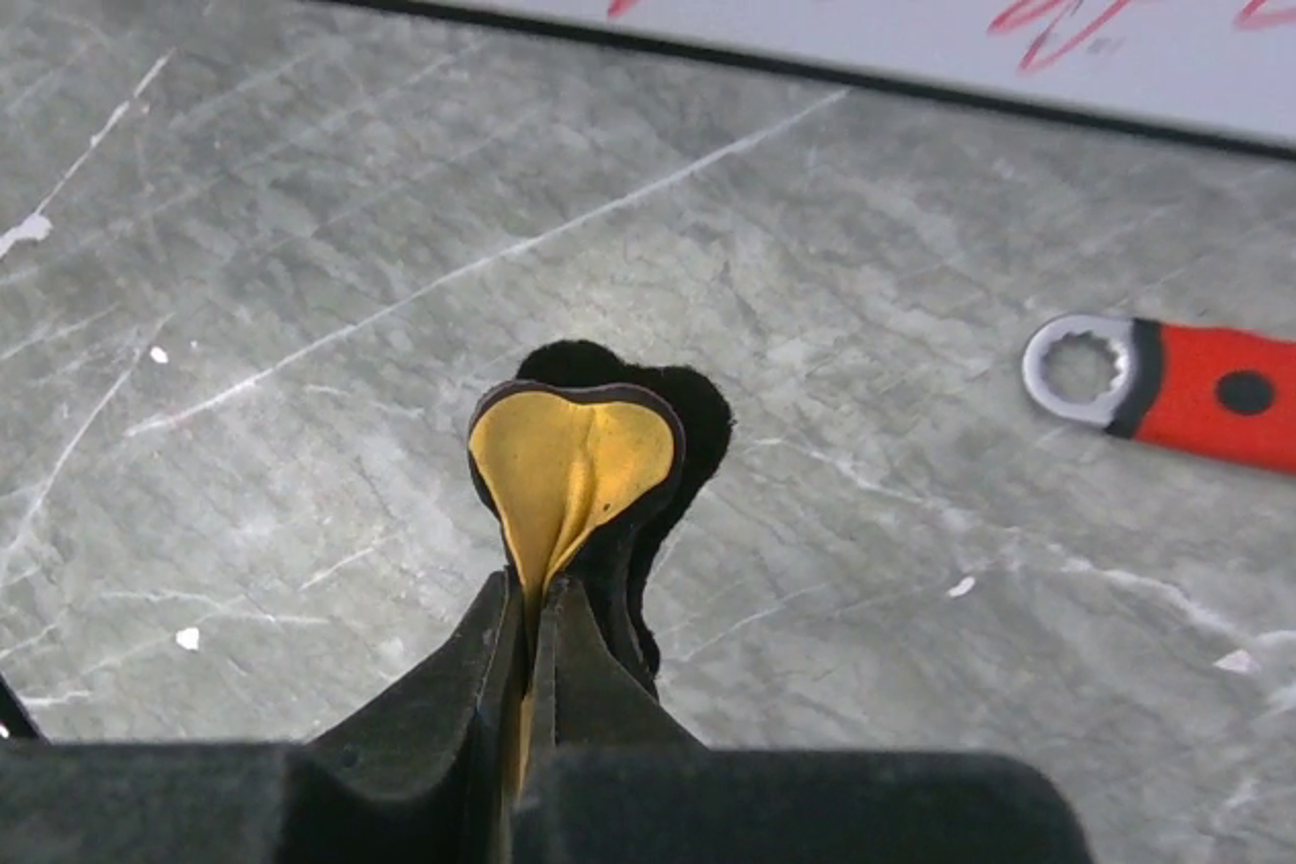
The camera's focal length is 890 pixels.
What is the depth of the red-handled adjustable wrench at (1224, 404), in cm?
24.0
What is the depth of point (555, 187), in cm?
29.9
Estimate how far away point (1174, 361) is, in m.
0.241
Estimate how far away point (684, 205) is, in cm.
28.9
